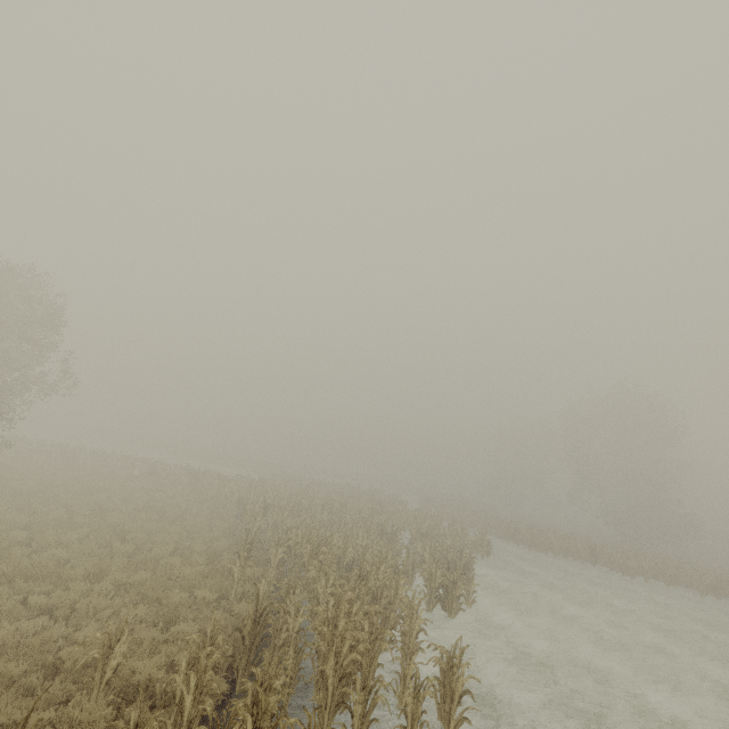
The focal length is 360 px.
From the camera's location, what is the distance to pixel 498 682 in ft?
32.5

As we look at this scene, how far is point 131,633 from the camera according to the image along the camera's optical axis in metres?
8.19

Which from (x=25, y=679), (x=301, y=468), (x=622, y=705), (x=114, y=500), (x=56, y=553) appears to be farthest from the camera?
(x=301, y=468)

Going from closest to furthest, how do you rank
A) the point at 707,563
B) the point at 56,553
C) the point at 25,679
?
the point at 25,679 < the point at 56,553 < the point at 707,563

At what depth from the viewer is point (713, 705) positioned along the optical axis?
1095 centimetres

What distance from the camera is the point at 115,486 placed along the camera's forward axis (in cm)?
2375

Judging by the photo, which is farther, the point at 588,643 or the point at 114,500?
the point at 114,500

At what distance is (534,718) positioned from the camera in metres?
8.68

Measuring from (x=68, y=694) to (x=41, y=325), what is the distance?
22385 mm

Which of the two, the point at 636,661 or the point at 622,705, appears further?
the point at 636,661

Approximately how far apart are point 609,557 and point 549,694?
23627 millimetres

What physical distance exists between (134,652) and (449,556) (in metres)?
14.5

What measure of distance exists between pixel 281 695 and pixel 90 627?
4.92 metres

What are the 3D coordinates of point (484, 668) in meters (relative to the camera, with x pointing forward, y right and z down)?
(10.54, 3.47, 8.78)

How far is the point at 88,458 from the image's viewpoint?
30.9 m

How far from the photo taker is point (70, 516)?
51.3 feet

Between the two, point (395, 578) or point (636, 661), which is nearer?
point (395, 578)

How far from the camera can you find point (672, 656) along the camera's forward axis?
46.1 ft

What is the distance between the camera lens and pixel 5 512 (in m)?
14.5

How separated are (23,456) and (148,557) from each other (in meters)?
26.1
